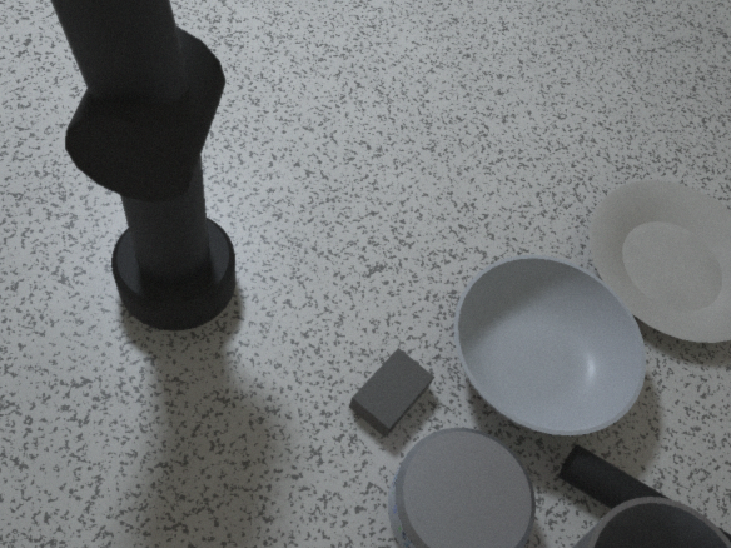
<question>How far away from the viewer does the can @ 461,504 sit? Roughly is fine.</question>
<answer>42cm</answer>
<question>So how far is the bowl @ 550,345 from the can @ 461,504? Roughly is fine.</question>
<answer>15cm</answer>
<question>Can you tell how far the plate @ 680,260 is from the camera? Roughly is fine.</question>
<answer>57cm</answer>
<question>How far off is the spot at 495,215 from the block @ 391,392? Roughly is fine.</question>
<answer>18cm</answer>
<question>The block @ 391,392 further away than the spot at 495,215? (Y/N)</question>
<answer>N</answer>
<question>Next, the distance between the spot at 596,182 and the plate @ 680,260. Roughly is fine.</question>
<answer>9cm</answer>
